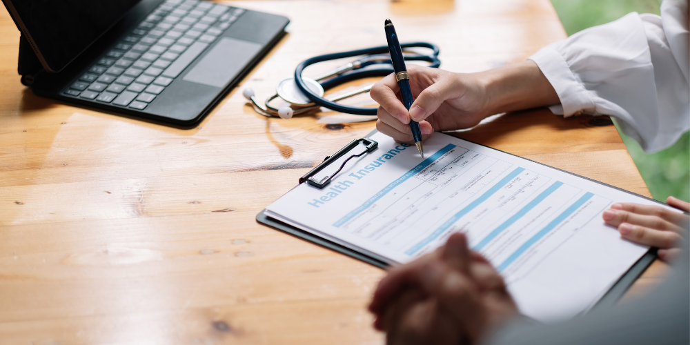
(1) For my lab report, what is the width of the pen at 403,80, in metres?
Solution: 0.011 metres.
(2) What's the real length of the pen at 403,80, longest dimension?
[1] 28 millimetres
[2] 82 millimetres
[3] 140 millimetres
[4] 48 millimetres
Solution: [3]
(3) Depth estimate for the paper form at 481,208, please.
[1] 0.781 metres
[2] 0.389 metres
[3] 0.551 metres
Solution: [3]
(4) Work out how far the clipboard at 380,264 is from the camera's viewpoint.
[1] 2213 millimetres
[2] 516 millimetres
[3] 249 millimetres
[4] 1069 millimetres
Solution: [2]
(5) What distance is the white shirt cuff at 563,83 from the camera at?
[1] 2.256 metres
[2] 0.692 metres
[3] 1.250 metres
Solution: [2]
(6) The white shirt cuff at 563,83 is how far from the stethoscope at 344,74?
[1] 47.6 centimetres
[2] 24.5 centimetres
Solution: [2]
